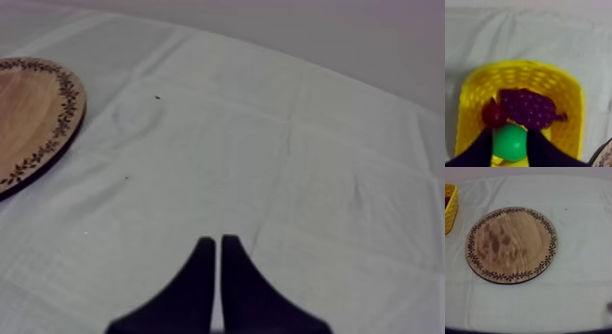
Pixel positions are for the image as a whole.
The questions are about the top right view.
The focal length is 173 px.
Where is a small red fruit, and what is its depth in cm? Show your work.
Location: (493, 115)
Endpoints: (484, 122), (501, 108)
Span in pixels = √((501 - 484)² + (122 - 108)²) = 22 px
Actual span ≈ 4.4 cm
Distance from the camera = focal length × actual span / span in pixels = 173 × 4.4 / 22 = 34.6 cm
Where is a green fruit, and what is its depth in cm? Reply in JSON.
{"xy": [510, 143], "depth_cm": 27.9}
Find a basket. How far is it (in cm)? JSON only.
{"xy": [565, 95], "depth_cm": 30.1}
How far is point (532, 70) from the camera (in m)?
0.29
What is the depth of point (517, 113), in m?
0.31
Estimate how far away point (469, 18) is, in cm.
42.0
